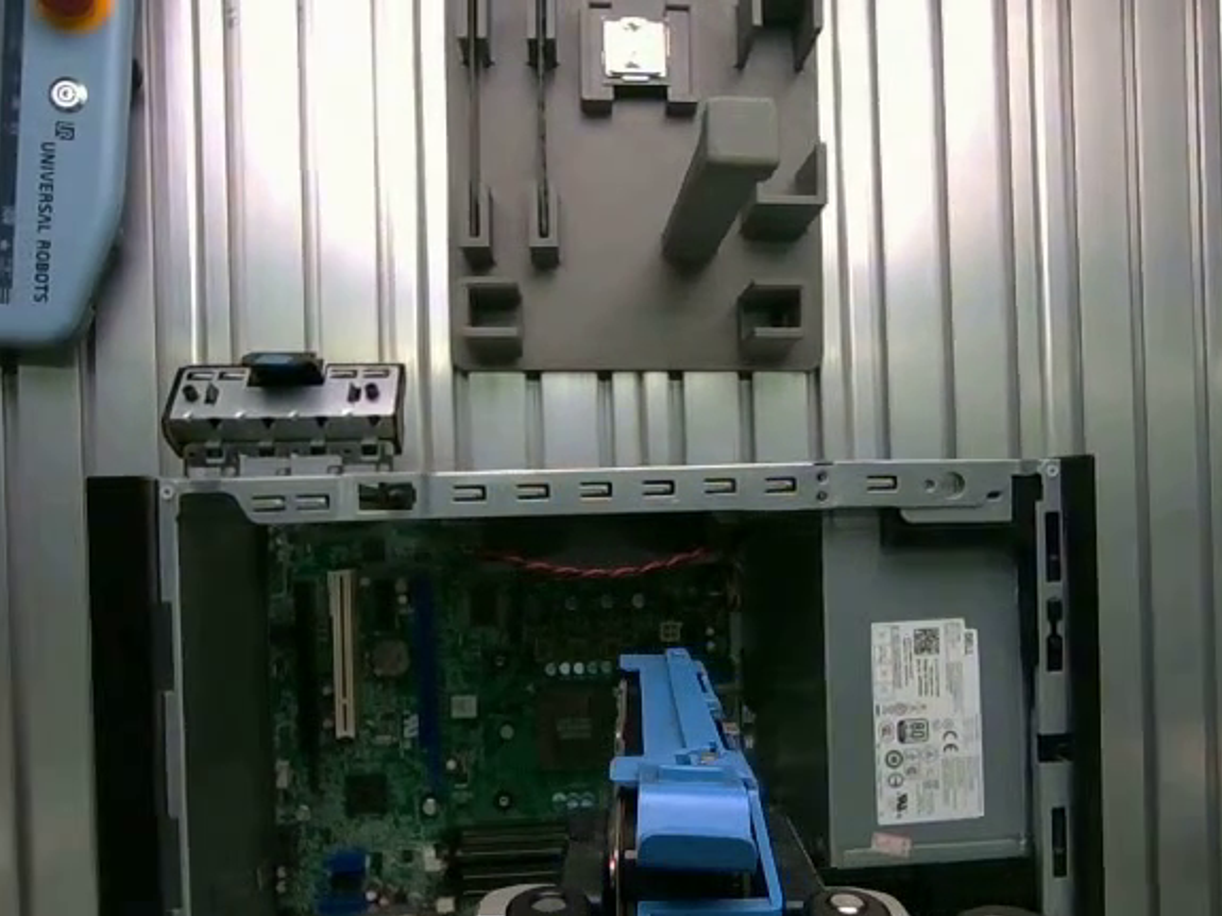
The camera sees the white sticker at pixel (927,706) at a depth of 32.1 centimeters.
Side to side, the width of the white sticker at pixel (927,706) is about 4.2 centimeters.
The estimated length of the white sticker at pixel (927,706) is 7.7 centimeters.
